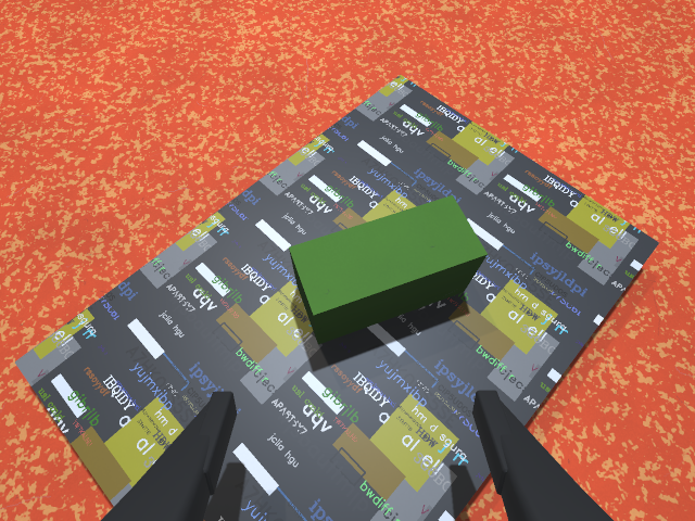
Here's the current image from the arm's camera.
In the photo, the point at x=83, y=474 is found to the left of the gripper.
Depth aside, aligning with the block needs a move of 1.2 centimeters to the right and 2.0 centimeters up.
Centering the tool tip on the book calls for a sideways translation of 0.4 centimeters to the right.
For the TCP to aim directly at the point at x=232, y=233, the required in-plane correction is 5.6 centimeters to the left and 1.1 centimeters up.
